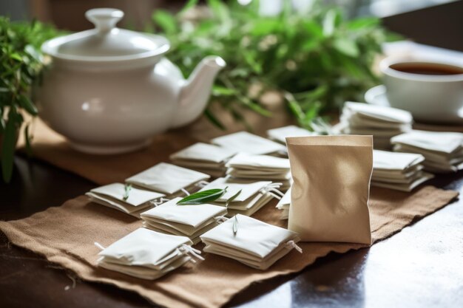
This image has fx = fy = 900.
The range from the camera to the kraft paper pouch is 68.9 cm.
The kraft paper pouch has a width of 5.9 cm.
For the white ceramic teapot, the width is 16.1 cm.
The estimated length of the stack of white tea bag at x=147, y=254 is 7.4 cm.
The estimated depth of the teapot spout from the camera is 88.2 cm.
